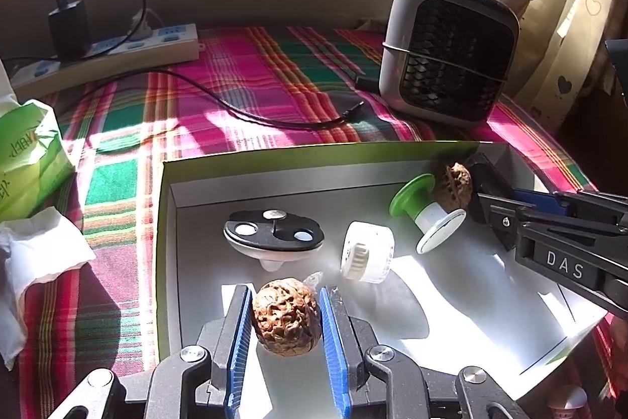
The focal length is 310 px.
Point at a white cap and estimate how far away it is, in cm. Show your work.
Location: (367, 252)
Edges: (363, 282), (372, 224)
Span in the image = √((372 - 363)² + (282 - 224)²) = 59 px
Real span ≈ 2.6 cm
Distance = focal length × real span / span in the image = 310 × 2.6 / 59 = 13.7 cm
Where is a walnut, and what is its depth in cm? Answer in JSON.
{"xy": [286, 319], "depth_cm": 10.8}
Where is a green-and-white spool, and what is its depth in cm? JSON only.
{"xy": [426, 209], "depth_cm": 15.0}
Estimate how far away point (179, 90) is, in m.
0.252
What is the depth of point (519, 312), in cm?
13.8
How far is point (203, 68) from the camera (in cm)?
28.9
